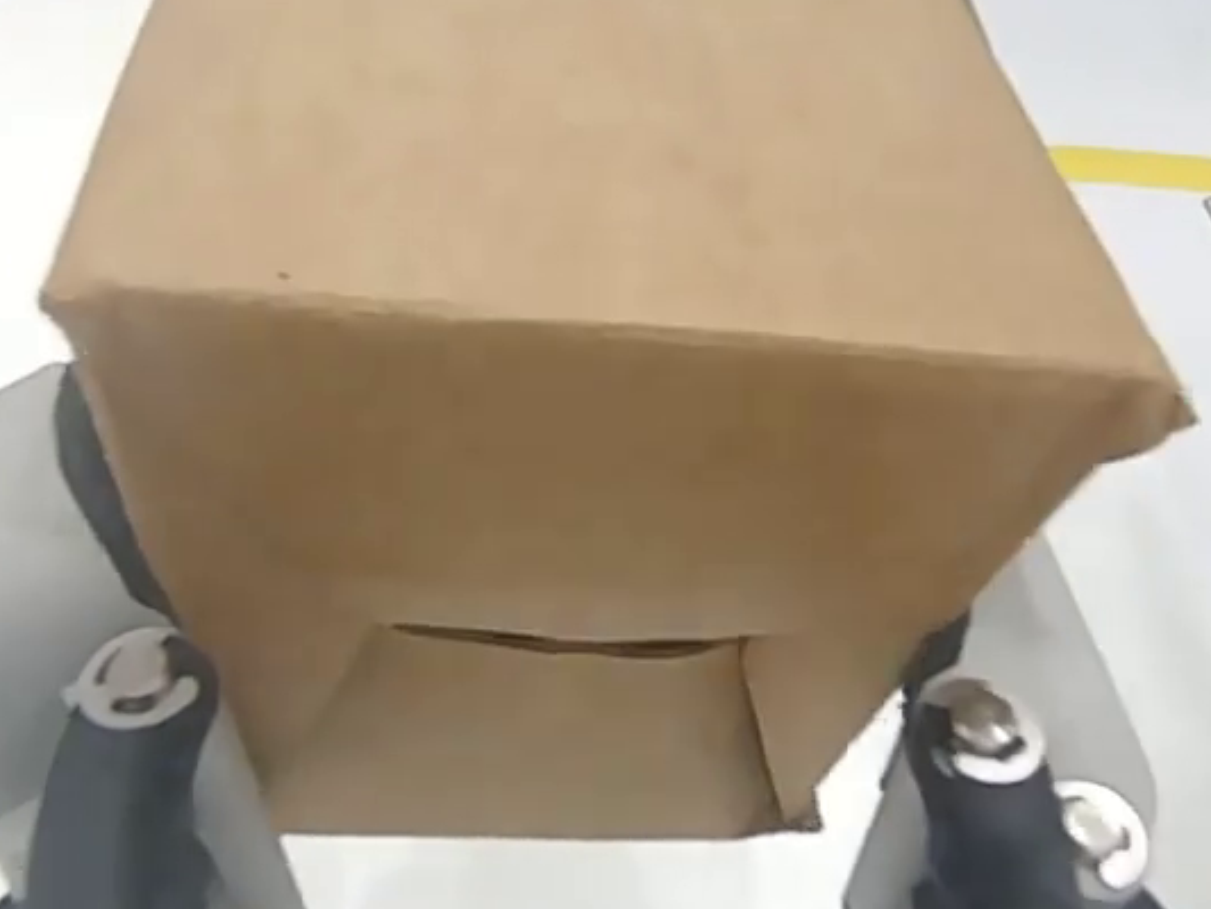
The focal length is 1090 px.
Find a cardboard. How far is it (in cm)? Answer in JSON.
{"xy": [585, 314], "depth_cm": 7.1}
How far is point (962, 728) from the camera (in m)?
0.092
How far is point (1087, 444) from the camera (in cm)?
8.3
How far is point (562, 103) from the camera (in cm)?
8.6
